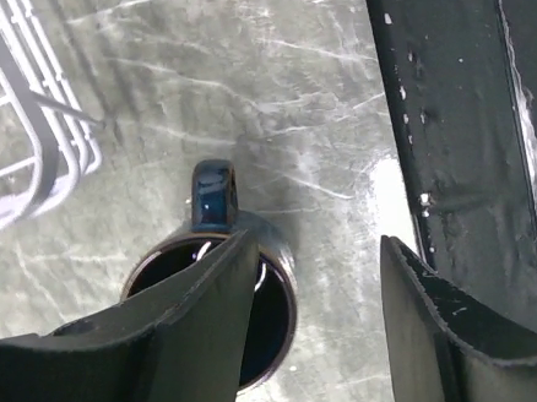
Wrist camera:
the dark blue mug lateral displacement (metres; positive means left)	+0.04
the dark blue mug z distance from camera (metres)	0.18
